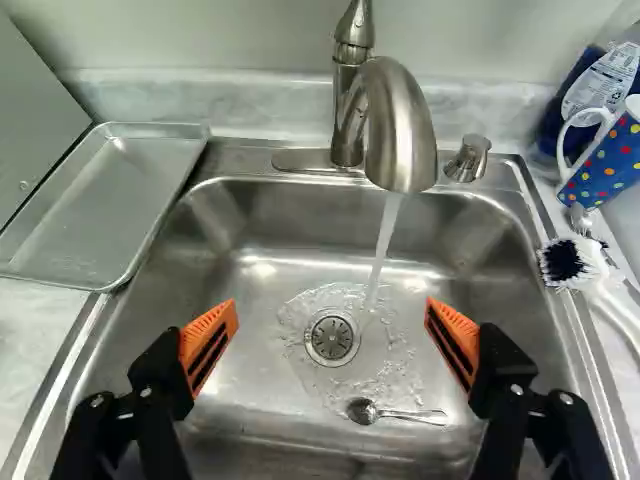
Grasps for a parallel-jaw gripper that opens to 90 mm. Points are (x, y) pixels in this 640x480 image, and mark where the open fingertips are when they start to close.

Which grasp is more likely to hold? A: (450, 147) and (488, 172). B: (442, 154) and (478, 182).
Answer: A

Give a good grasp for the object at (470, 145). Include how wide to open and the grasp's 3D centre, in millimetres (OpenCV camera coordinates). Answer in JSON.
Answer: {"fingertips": [[446, 147], [494, 172]], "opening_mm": 84, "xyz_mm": [227, -146, 383]}

